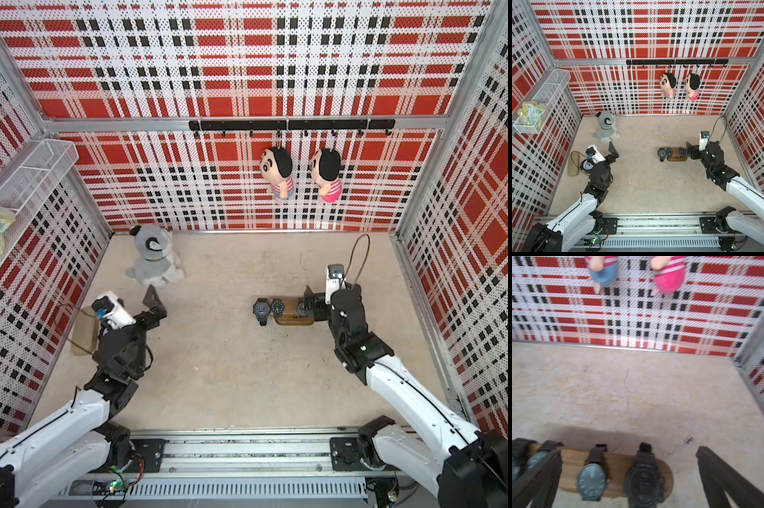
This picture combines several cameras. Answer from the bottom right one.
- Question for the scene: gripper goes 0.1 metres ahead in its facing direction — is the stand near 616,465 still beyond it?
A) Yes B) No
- B
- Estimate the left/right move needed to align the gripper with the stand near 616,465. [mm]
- left: 18 millimetres
